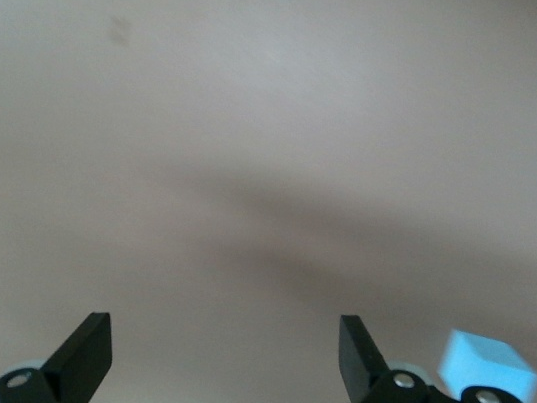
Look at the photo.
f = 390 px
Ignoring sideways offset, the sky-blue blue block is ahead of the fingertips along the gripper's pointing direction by 244 millimeters.
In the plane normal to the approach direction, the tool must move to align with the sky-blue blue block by 256 millimeters right and 163 millimeters down.
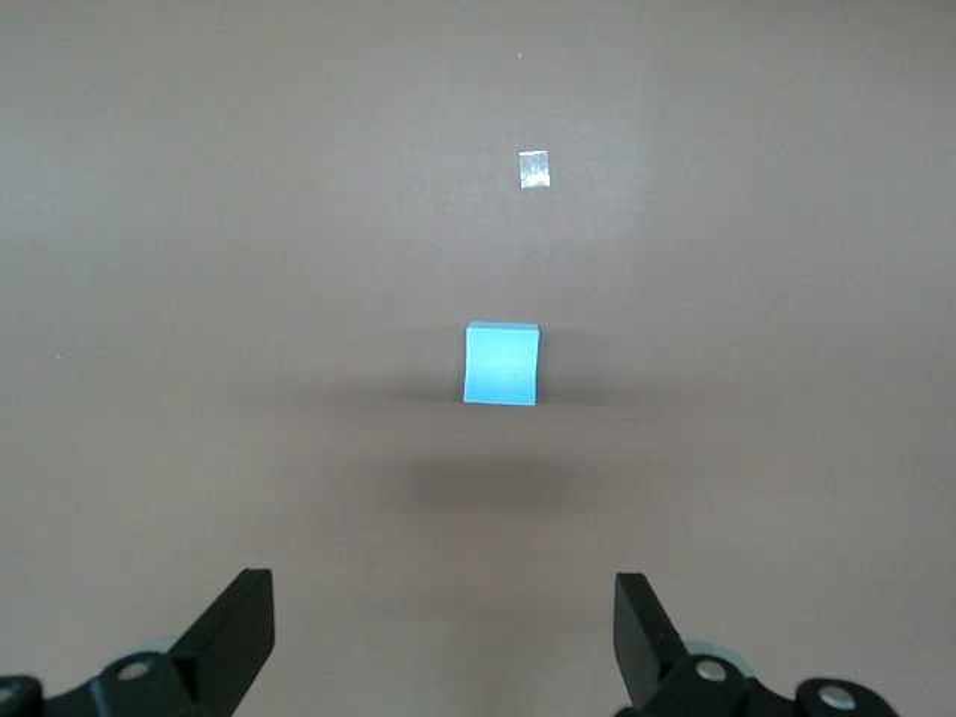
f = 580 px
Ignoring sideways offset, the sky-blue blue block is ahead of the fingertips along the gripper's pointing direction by 304 millimeters.
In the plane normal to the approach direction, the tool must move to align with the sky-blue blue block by 23 millimeters right and 48 millimeters up.
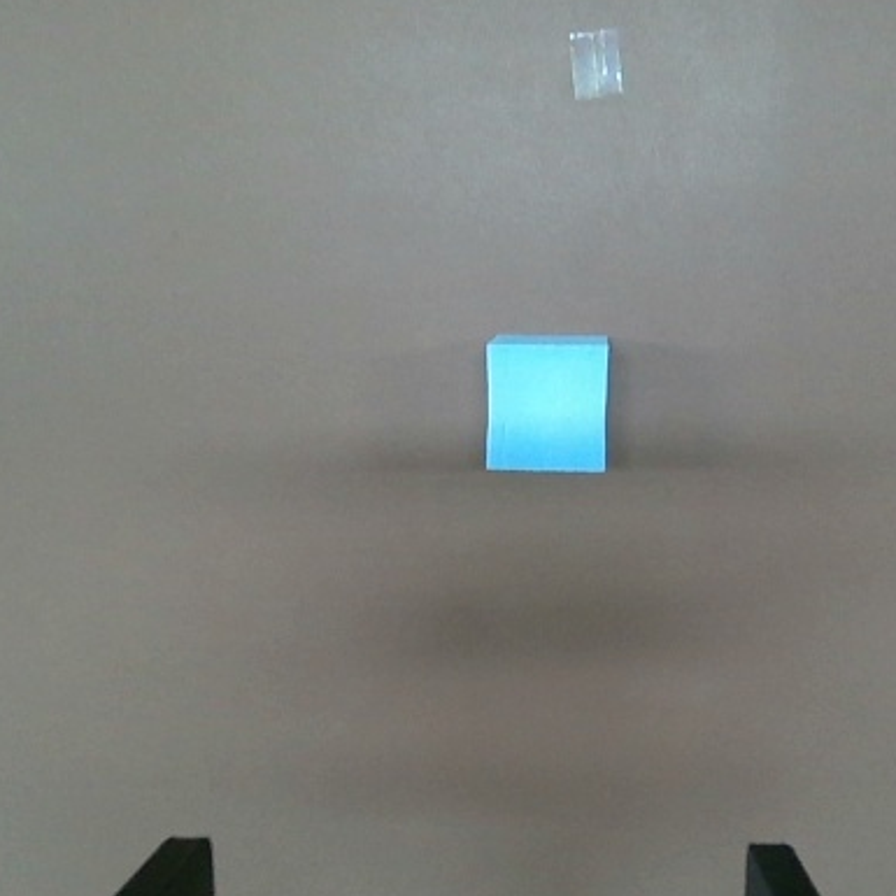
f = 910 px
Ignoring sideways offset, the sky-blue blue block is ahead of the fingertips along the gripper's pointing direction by 274 millimeters.
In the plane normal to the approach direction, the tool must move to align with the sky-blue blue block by 12 millimeters right and 105 millimeters up.
